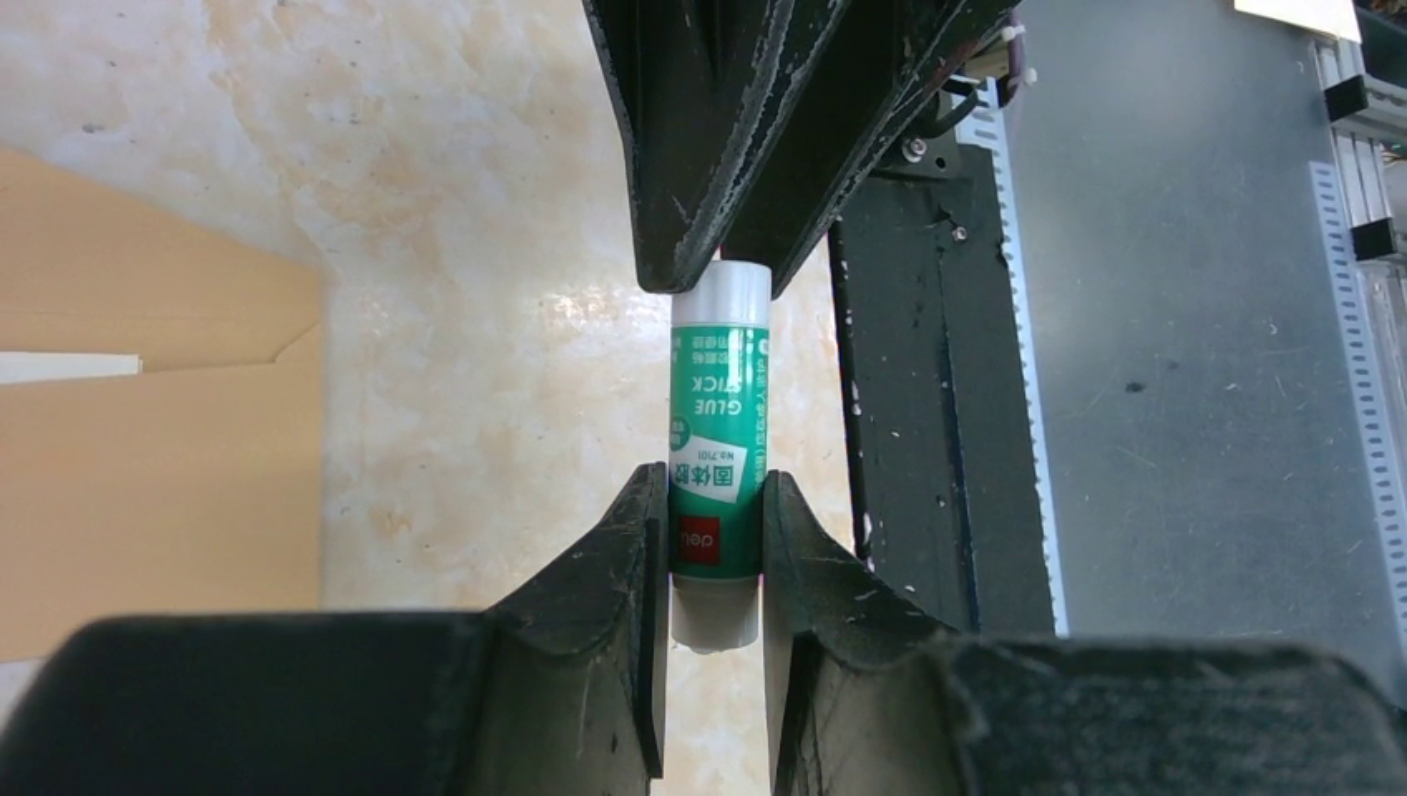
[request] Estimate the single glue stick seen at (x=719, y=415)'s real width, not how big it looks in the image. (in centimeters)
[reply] 1.9 cm
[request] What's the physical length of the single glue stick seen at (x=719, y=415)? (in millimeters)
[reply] 73 mm
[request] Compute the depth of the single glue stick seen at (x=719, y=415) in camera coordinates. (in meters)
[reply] 0.133 m
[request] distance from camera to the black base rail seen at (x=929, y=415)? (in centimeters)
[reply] 37.9 cm
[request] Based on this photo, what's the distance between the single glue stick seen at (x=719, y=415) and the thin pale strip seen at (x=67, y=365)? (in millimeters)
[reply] 235 mm
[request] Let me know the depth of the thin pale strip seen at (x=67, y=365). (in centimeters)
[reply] 23.2 cm
